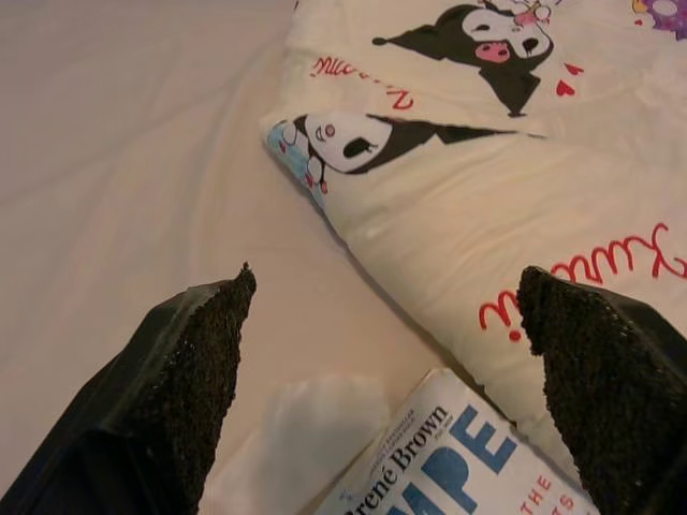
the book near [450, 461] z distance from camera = 0.291 m
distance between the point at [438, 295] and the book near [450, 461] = 0.112 m
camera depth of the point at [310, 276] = 0.398 m
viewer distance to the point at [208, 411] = 0.080 m
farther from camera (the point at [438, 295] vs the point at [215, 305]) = the point at [438, 295]
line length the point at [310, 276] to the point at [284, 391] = 0.106 m
